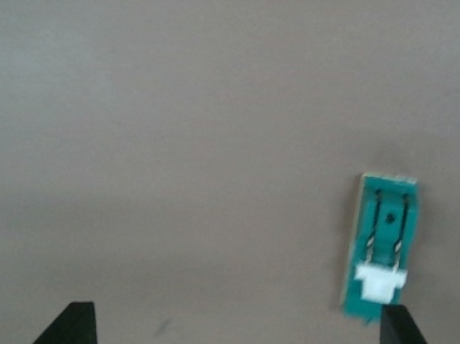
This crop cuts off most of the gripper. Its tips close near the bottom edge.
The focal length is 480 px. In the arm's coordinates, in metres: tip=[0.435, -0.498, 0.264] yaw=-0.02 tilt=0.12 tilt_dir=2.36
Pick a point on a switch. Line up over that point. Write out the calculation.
Switch: pixel (383, 262)
Spot straight below the gripper: (284, 216)
Error right in the picture ≈ 0.083 m
Error up in the picture ≈ -0.031 m
Picture right, in the arm's axes = (cos(yaw), sin(yaw)) = (cos(-0.02), sin(-0.02)) = (1.000, -0.020)
Picture up, in the arm's axes = (-sin(yaw), cos(yaw)) = (0.020, 1.000)
Move = error right × picture right + error up × picture up = 0.083 × (1.000, -0.020) + (-0.031) × (0.020, 1.000) = (0.082, -0.033) m
New position = tip + move = (0.435, -0.498) + (0.082, -0.033) = (0.517, -0.531) m
Distance to move = √(0.082² + (-0.033)²) = 0.088 m
Lined up before moving (within 0.02 m)? 0.088 ≥ 0.02, so no
